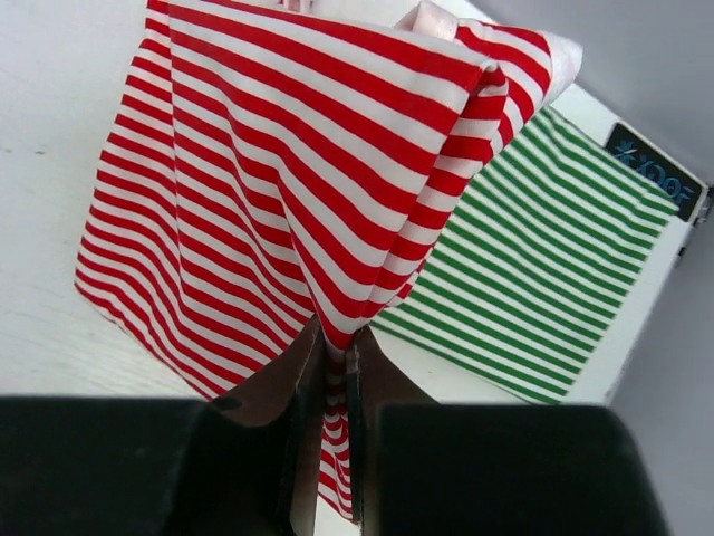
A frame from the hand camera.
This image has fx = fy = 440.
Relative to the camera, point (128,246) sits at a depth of 23 centimetres.
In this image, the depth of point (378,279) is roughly 13 centimetres.
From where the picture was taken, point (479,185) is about 31 centimetres away.
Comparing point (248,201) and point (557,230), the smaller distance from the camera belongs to point (248,201).
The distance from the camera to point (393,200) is 12 centimetres.
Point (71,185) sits 25 centimetres from the camera.
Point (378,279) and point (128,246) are 16 centimetres apart.
